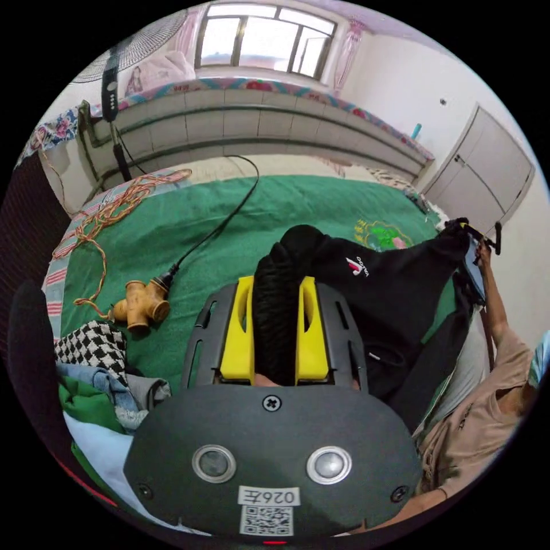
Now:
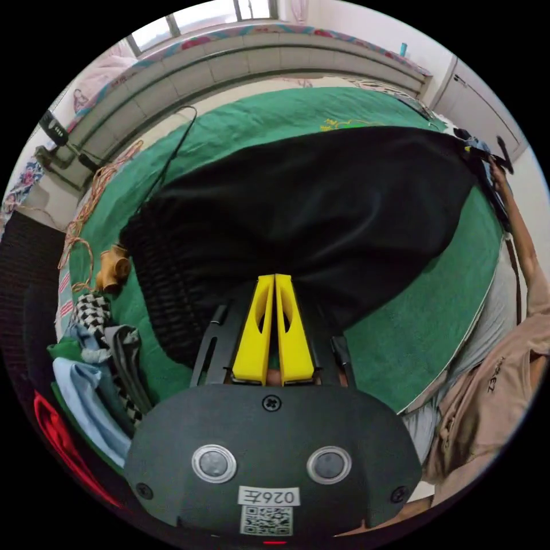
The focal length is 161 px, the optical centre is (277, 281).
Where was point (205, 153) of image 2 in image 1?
[265, 223]
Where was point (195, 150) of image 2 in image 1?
[257, 215]
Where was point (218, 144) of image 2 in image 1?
[278, 218]
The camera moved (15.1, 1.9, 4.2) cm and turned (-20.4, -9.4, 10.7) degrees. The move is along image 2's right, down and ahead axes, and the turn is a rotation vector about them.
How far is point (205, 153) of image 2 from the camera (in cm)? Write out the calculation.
Same point in image 1: (265, 223)
Lens distortion: too large to triangulate
Depth by eye ≈ 26.9 cm
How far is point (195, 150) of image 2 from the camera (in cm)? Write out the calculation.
Same point in image 1: (257, 215)
Lens distortion: too large to triangulate
Depth by eye ≈ 26.5 cm
